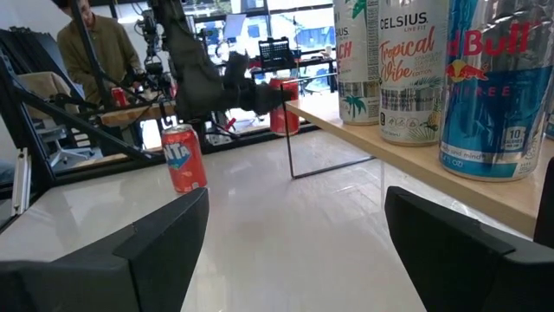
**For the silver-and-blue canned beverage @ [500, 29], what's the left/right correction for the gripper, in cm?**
Right 10.2cm

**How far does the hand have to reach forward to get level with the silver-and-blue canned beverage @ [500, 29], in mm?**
58mm

